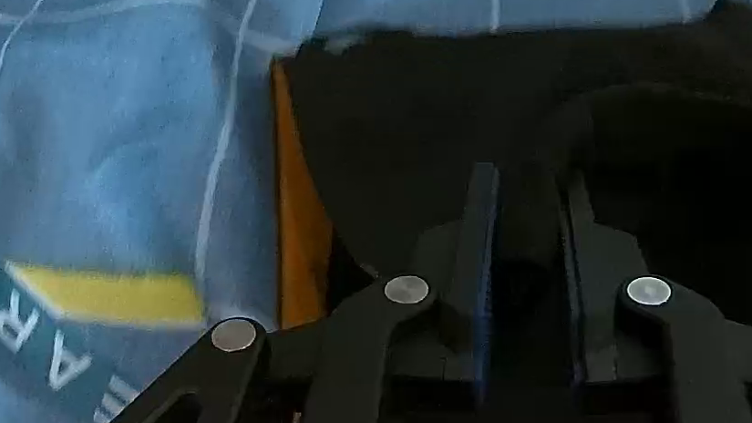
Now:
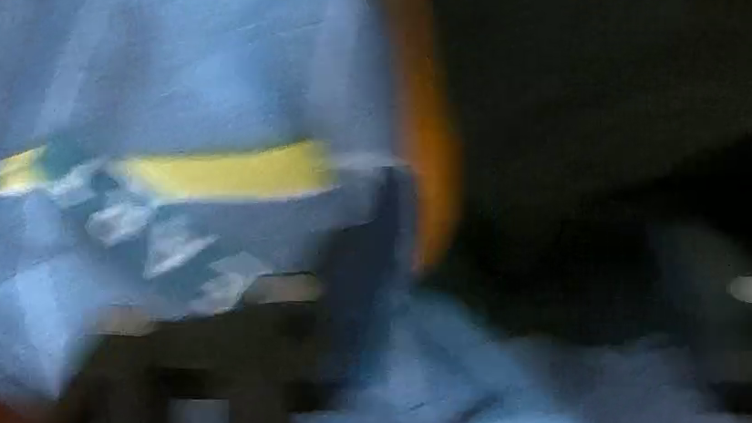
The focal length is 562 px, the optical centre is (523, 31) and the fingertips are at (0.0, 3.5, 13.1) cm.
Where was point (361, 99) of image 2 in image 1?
[240, 239]
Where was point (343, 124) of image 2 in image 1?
[223, 257]
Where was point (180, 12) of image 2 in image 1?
[72, 111]
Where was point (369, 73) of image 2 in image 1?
[249, 210]
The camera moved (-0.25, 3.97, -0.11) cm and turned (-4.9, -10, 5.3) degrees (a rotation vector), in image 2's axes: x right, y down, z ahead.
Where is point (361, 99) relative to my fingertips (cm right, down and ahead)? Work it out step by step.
In image 1: (240, 239)
Lens distortion: too large to triangulate
Depth by eye ≈ 17.7 cm
Right of the camera ≈ -5.3 cm
Down from the camera ≈ 2.2 cm
From the fingertips = (right, down, depth) − fingertips = (-5.3, 2.2, 17.7) − (0.0, 3.5, 13.1) = (-5.3, -1.3, 4.6) cm
Would closing now pinch that exact spot? no
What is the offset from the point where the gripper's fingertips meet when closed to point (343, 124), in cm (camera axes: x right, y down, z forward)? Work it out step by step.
In image 1: (223, 257)
Lens distortion: too large to triangulate
Depth by eye ≈ 17.0 cm
Right of the camera ≈ -5.7 cm
Down from the camera ≈ 2.9 cm
From the fingertips = (right, down, depth) − fingertips = (-5.7, 2.9, 17.0) − (0.0, 3.5, 13.1) = (-5.7, -0.6, 3.9) cm
Would closing now pinch that exact spot? no
